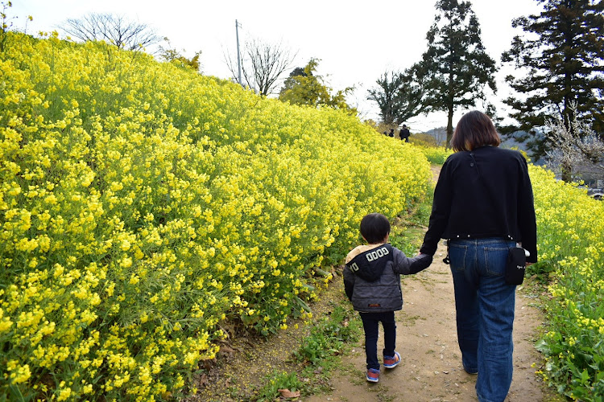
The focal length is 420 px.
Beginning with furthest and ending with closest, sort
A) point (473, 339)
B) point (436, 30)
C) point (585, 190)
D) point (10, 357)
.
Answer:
1. point (436, 30)
2. point (585, 190)
3. point (473, 339)
4. point (10, 357)

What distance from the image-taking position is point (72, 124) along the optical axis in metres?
4.21

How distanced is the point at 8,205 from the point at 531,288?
5.46m

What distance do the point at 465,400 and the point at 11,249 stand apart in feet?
10.2

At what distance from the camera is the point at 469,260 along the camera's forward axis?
2816 millimetres

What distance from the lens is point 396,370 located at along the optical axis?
358 cm

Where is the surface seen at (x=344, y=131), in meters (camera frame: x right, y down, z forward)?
(1.06, -1.75, 10.66)

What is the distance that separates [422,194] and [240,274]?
30.1ft

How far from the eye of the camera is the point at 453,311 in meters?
4.88

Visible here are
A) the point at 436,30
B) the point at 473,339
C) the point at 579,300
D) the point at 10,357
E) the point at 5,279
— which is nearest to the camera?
the point at 10,357

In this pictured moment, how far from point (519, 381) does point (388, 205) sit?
3.99 metres

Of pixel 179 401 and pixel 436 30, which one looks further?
pixel 436 30

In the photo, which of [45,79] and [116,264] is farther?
[45,79]

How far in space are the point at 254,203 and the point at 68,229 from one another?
189cm

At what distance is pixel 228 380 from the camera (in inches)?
125

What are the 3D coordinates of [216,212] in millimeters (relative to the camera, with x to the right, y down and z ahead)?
(-714, 97, 3533)

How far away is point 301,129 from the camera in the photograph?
814 centimetres

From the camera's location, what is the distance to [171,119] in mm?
4922

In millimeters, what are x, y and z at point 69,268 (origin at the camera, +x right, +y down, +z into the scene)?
(-1388, 407, 2535)

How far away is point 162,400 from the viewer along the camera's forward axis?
2664 millimetres

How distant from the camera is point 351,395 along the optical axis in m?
3.22

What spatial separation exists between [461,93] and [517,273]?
32.4 m

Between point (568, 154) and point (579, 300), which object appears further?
point (568, 154)
